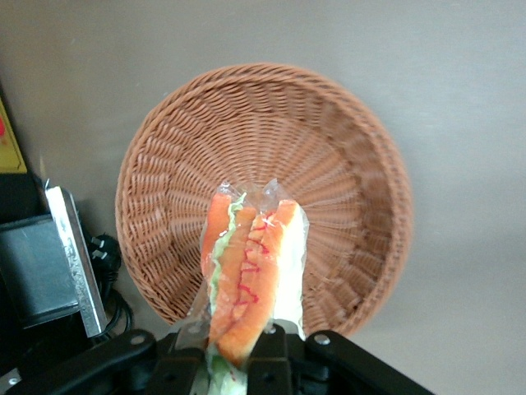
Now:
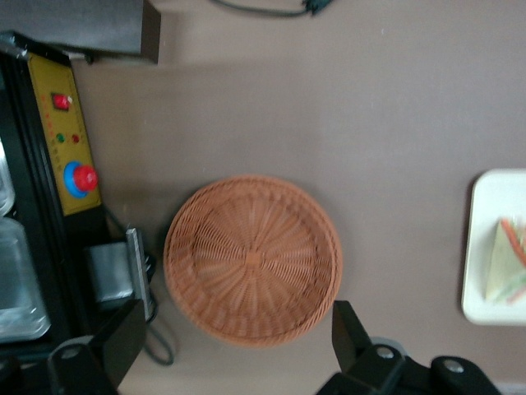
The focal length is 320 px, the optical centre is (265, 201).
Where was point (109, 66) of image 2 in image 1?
out of view
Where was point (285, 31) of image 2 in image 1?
out of view
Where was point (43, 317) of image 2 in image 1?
out of view
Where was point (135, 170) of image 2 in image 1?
[70, 116]
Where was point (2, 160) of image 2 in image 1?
out of view
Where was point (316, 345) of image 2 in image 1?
[387, 347]
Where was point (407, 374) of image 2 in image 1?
on the gripper
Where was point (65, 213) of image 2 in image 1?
out of view
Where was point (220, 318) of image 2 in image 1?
hidden
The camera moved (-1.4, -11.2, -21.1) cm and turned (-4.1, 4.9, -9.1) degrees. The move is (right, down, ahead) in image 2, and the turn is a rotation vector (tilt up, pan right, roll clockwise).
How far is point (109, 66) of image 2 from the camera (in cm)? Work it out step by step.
In image 1: out of view, so can't triangulate
Estimated depth ≈ 53.6 cm
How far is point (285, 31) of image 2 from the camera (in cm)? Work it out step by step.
In image 1: out of view, so can't triangulate
Estimated depth ≈ 51.0 cm
